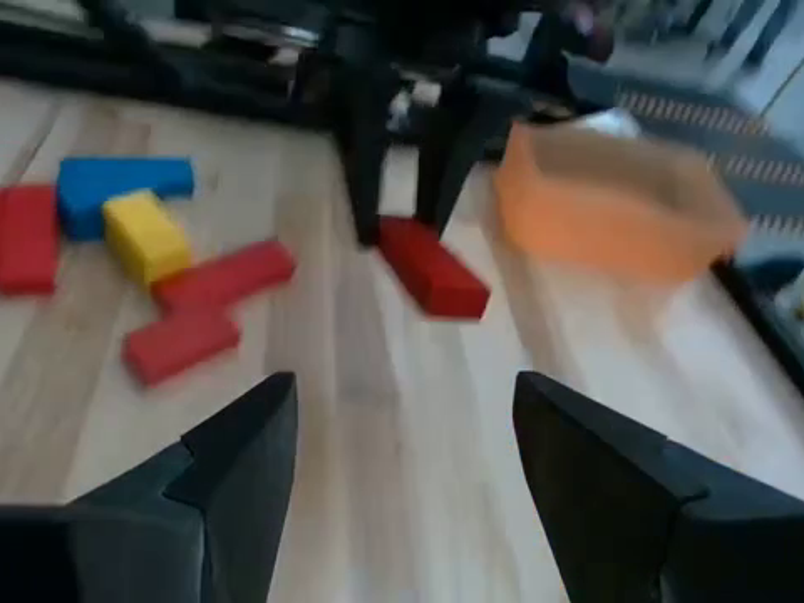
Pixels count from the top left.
**Question:** Turned a quarter turn clockwise, would the yellow block at 146,235 sit above the red block at 451,293 in the picture?
**Answer:** yes

**Question:** If this image were split down the middle into two tiles, which tile would hold the yellow block at 146,235, right or left?
**Answer:** left

**Question:** Suppose a laser rangefinder on the camera measures both. Which reflection returns later, the yellow block at 146,235 or the red block at 451,293?
**Answer:** the yellow block

**Question:** With +z pointing forward from the camera, does the yellow block at 146,235 have the lesser z coordinate compared with the red block at 451,293?
**Answer:** no

